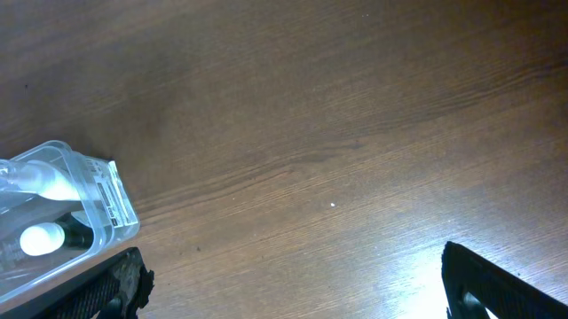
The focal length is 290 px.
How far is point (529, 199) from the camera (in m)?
0.373
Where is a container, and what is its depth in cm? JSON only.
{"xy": [28, 211], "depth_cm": 40.3}
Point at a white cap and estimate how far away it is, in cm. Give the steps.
Pixel: (42, 238)
Edge pixels: (38, 224), (46, 254)
Apparent span = sqrt((46 - 38)^2 + (254 - 224)^2) = 31 px
True span: about 3.2 cm
Distance from the camera = focal length * true span / apparent span = 290 * 3.2 / 31 = 29.9 cm
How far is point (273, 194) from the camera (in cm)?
38.9
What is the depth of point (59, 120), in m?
0.417
